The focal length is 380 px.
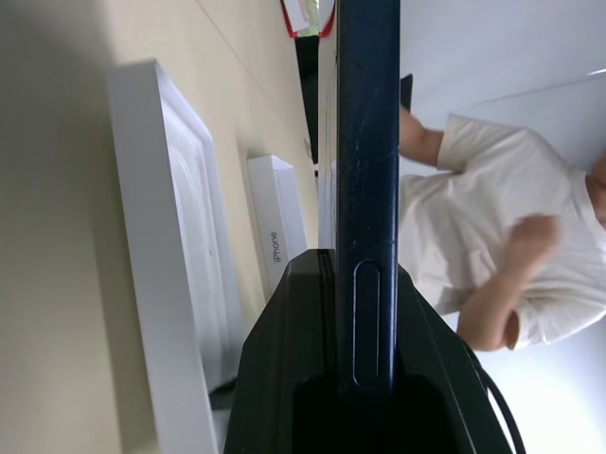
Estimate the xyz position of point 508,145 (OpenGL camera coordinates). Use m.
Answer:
(0.477, 0.200, -0.863)

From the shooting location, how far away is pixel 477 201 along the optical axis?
2.828 feet

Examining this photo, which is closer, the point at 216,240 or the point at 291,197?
the point at 216,240

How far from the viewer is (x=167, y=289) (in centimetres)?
12.9

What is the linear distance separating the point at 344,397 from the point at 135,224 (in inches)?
3.94

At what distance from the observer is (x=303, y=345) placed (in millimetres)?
63

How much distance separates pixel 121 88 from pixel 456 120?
90.4 cm

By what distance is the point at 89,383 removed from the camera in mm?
130

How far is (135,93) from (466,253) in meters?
0.86

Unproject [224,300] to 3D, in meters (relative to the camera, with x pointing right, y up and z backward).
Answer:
(-0.048, -0.043, -0.227)

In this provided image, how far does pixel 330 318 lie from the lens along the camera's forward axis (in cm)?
6.8

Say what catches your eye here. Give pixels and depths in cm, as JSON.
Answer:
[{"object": "phone", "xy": [368, 143], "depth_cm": 5.8}]

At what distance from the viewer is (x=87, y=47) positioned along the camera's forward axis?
0.509 feet

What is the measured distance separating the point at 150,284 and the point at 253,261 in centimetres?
19.6

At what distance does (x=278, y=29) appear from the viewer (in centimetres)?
61.3

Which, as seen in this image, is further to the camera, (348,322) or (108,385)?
(108,385)

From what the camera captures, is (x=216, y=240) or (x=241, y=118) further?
(x=241, y=118)

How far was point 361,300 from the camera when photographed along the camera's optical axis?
0.192ft
